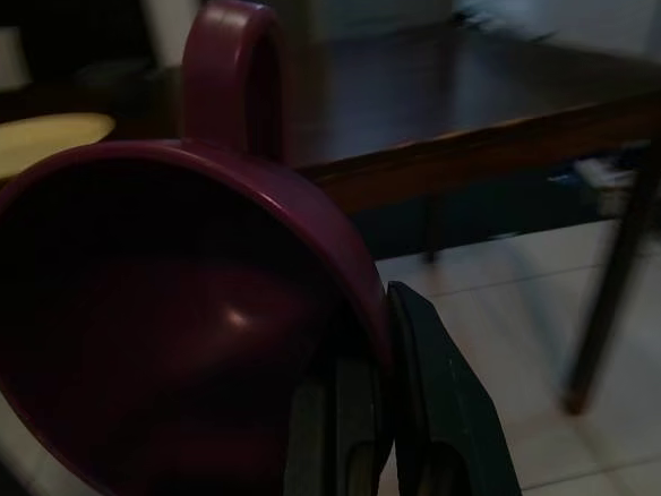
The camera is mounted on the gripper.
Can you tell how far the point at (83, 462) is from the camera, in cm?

10.0 centimeters

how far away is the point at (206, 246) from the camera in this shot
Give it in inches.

5.1 inches

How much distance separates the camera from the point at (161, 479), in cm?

10.9 centimeters

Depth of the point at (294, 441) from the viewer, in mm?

65 millimeters

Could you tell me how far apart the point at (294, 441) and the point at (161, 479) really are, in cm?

6.2 centimeters

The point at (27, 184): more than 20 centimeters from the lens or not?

No

